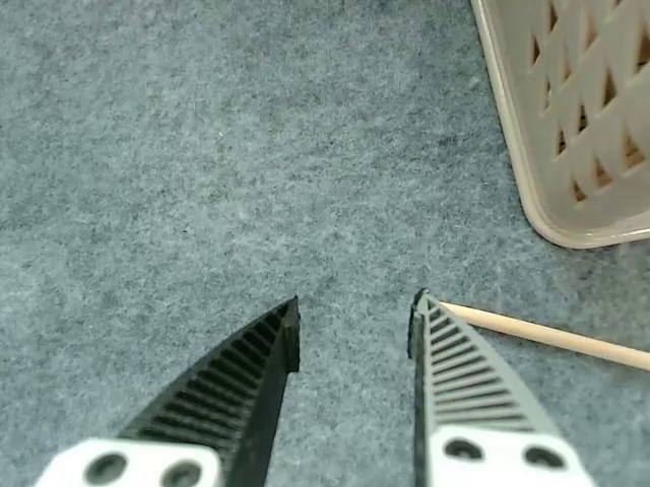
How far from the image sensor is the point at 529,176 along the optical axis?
0.549ft

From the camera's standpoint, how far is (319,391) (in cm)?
16.7

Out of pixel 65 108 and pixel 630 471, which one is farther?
pixel 65 108

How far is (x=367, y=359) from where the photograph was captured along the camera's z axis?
16.8cm

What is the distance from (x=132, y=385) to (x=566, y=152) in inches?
6.80

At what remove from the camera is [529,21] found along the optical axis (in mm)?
149

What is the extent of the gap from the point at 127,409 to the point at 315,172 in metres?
0.116

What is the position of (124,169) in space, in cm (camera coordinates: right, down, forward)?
(-8.4, -3.1, 19.5)

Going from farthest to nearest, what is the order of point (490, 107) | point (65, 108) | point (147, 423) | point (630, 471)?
point (65, 108) → point (490, 107) → point (630, 471) → point (147, 423)

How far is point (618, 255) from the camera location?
0.543 ft

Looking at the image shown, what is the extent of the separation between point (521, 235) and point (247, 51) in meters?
0.136

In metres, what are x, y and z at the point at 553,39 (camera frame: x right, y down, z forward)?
(0.068, -0.060, 0.136)

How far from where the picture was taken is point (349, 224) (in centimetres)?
17.8

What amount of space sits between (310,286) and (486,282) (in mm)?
65

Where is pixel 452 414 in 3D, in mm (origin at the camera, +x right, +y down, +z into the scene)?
(23, 31, 83)

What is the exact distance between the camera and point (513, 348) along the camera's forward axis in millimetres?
163

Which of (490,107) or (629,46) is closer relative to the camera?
(629,46)

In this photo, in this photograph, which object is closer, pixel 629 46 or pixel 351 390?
pixel 629 46

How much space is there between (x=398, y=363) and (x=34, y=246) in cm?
15.7

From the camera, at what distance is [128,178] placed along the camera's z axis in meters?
0.194

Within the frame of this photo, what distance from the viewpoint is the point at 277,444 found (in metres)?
0.165

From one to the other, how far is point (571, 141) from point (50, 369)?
0.668ft

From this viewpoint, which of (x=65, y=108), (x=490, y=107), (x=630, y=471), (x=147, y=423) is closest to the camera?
(x=147, y=423)
